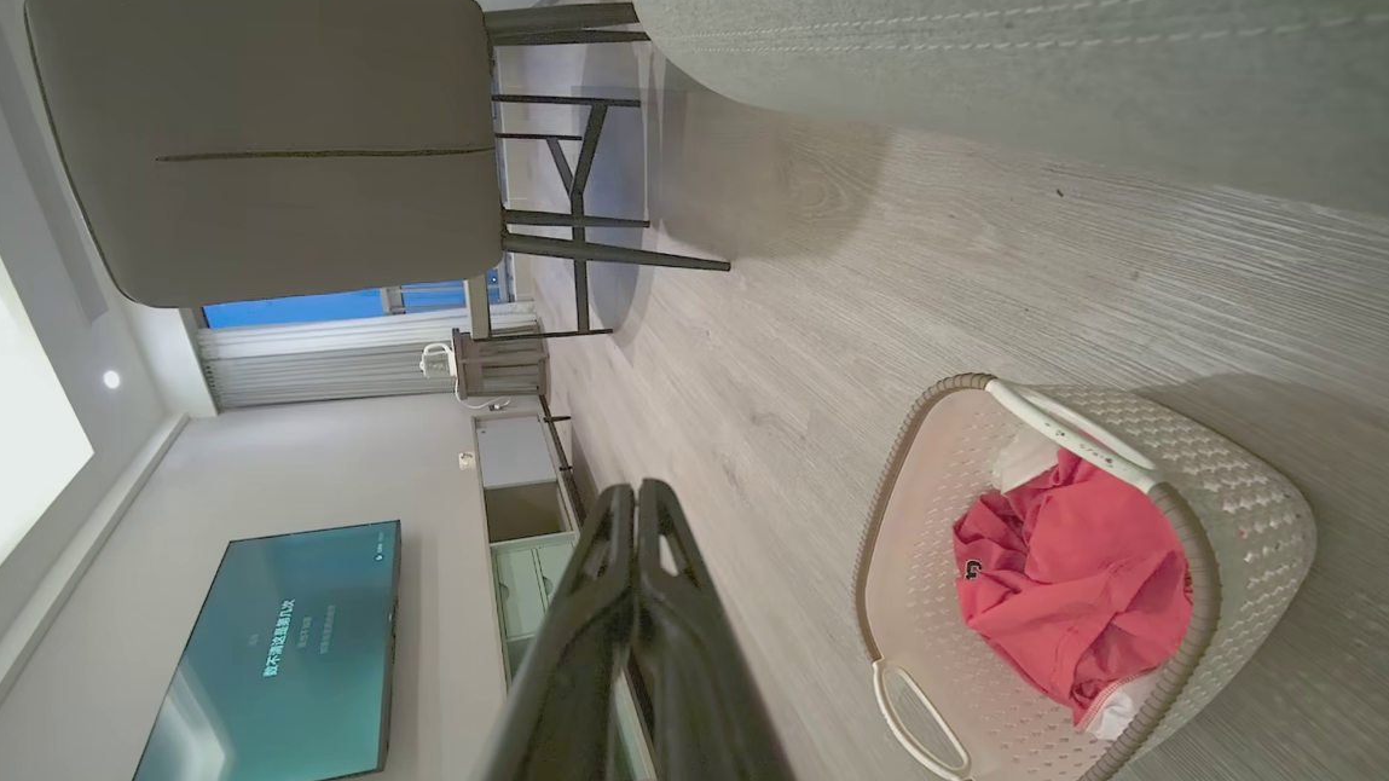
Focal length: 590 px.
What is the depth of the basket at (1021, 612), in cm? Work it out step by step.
Real size: about 32.2 cm
Endpoints: (915, 756), (1171, 412)
Size in the image = sqrt((1171 - 915)^2 + (756 - 412)^2) = 429 px
Distance = focal length * real size / size in the image = 590 * 32.2 / 429 = 44.3 cm
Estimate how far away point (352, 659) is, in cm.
211.3
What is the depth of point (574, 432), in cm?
299.5
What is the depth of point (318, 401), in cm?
399.7
